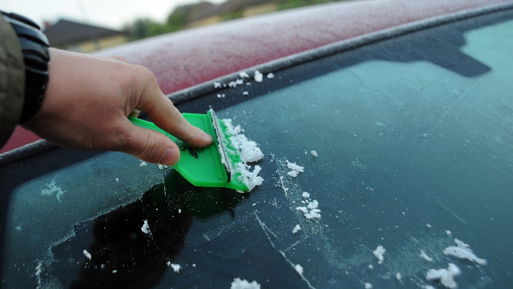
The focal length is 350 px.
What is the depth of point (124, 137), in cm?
24.4
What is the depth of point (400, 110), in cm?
33.2
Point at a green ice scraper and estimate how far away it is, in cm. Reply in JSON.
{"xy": [206, 157], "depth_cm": 29.4}
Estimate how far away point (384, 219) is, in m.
0.237
